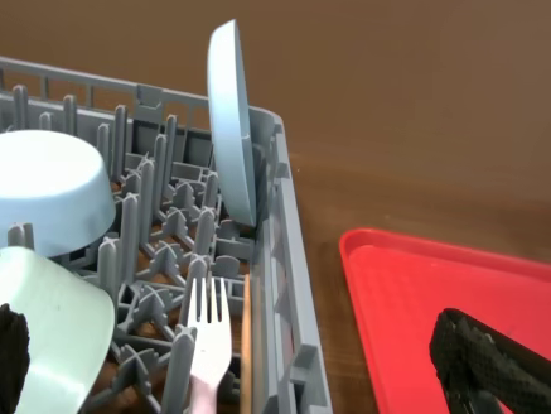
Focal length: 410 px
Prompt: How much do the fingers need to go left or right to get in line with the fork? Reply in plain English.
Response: Measured sideways from the fingers, the position of the fork is 0.3 inches left.

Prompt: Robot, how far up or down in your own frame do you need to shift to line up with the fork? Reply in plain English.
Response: From the hand camera's perspective, the fork is offset from the gripper centerline by 3.8 inches down.

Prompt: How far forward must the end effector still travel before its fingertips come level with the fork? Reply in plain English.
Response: Counting only the direction the gripper points, the fork is ahead of the jaw tips by 3.6 inches.

